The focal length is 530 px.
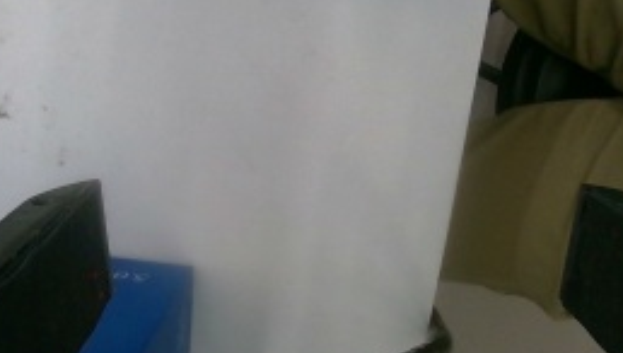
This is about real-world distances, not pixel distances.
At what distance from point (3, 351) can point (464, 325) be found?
3.301 feet

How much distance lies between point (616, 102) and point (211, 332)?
0.360m

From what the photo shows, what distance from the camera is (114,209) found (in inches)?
11.41

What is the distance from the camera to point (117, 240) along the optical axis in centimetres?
29.3

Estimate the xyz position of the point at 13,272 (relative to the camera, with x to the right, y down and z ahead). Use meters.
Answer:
(-0.038, 0.012, 0.065)

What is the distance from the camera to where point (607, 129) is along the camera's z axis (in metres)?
0.411

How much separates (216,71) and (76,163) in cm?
9.4

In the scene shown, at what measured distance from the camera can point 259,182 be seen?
11.37 inches

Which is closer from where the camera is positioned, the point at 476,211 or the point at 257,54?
the point at 257,54

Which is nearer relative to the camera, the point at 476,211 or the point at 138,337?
the point at 138,337

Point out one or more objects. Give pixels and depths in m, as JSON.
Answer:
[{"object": "carton", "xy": [134, 351], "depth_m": 0.204}]

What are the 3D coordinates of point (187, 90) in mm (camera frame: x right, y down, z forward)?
(-68, -46, 280)

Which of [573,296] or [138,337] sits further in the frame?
[138,337]

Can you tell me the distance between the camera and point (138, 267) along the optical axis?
0.285m

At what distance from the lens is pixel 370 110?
0.930 ft

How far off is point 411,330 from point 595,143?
21.9 centimetres

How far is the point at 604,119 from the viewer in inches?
16.45

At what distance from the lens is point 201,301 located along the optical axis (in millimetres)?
300
